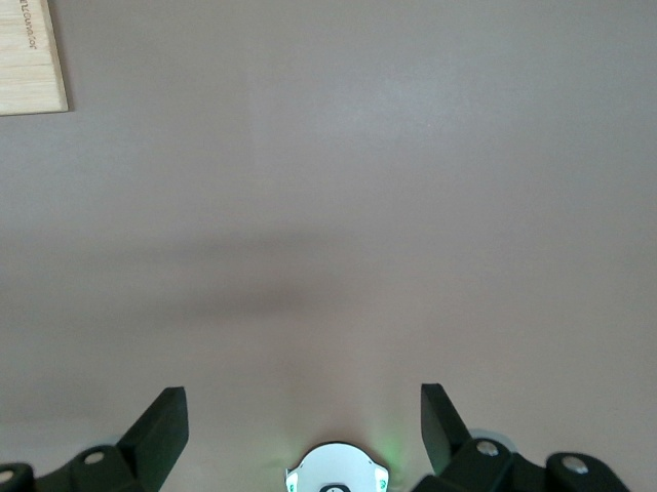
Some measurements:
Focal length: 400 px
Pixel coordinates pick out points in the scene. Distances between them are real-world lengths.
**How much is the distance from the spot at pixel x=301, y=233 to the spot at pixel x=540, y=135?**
roughly 39.6 centimeters

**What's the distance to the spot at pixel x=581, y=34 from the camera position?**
roughly 56.7 centimeters

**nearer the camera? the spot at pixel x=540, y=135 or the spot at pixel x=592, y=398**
the spot at pixel x=540, y=135

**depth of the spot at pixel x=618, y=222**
roughly 62.5 centimeters

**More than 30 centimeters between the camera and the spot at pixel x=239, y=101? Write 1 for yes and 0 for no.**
1

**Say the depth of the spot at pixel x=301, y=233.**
roughly 63.9 centimeters

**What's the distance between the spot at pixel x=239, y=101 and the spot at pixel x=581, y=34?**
roughly 50.7 centimeters

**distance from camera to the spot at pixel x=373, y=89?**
roughly 58.9 centimeters

